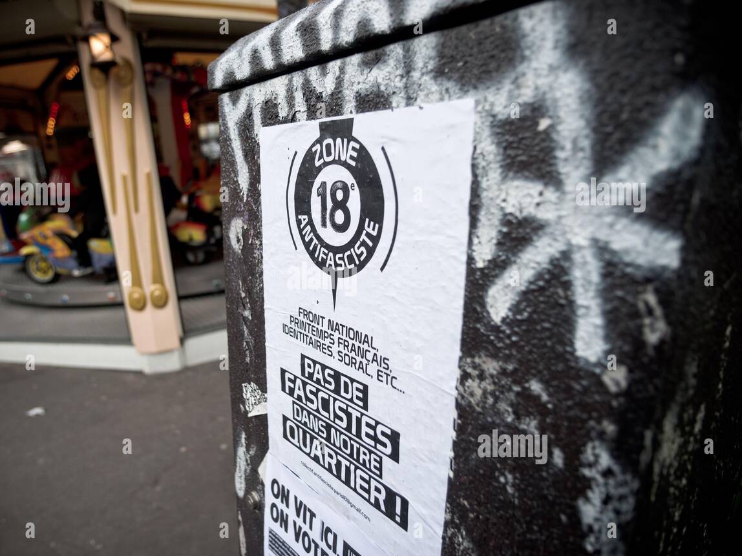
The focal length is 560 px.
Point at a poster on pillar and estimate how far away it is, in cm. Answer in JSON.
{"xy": [364, 318], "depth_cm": 47.0}
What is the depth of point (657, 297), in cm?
29.4
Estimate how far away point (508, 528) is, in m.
0.39
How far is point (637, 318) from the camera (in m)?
0.30
